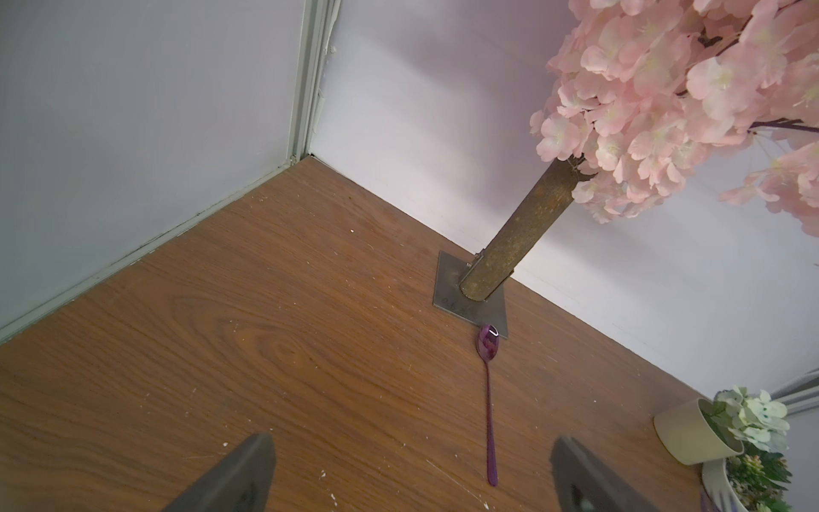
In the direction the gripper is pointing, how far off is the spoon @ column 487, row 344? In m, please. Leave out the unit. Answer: 0.307
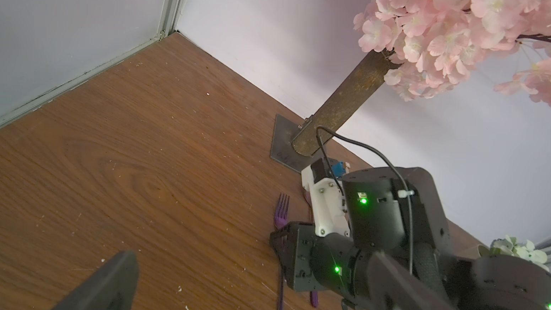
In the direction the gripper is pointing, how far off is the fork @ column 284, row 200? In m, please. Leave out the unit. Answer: 0.278
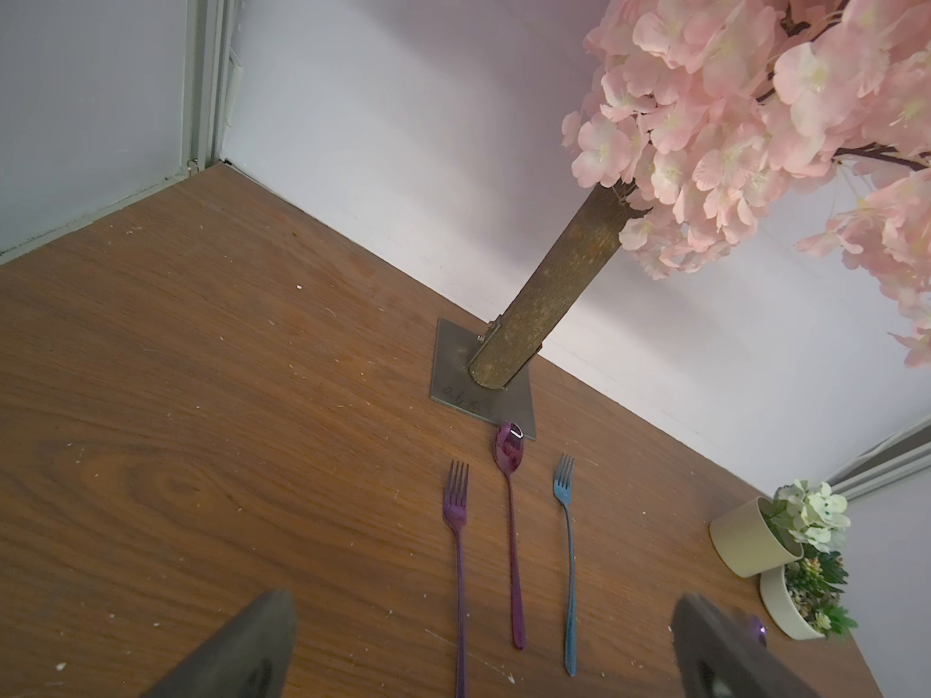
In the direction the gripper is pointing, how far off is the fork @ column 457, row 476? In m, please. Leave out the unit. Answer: 0.263
